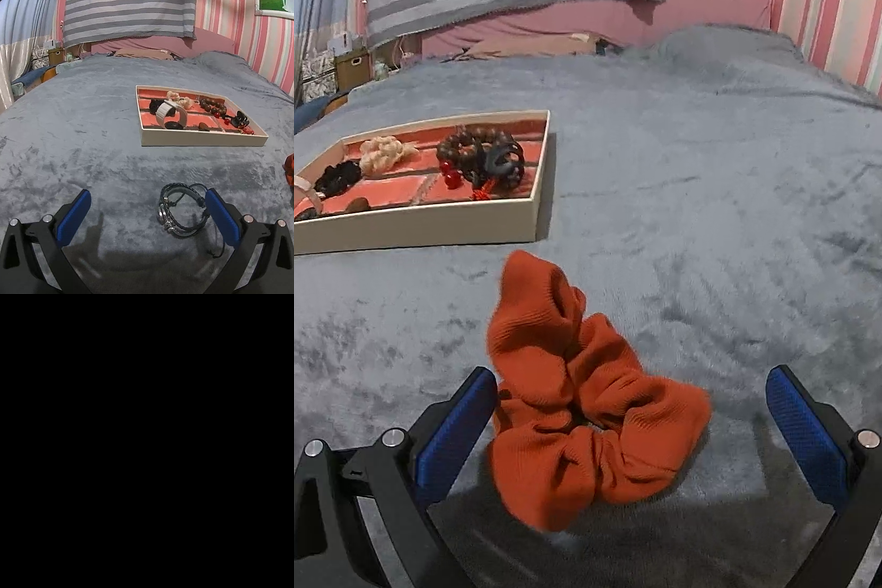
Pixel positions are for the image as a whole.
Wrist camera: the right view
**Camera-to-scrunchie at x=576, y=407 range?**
Close to 11.9 cm.

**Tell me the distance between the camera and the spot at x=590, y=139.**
The camera is 37.7 cm from the spot at x=590, y=139.

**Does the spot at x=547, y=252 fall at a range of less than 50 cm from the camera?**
yes

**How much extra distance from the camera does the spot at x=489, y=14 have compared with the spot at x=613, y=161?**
89.9 cm.

